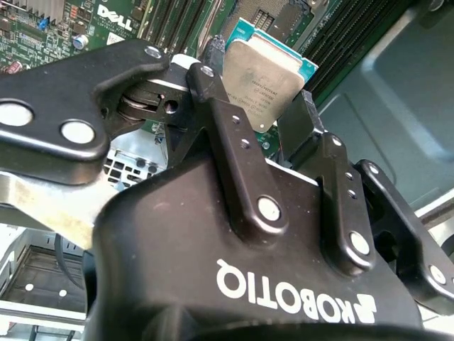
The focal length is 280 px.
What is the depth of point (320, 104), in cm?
26.8
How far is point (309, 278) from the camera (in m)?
0.062
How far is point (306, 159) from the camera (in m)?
0.115
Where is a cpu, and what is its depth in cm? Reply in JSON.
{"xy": [268, 67], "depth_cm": 12.5}
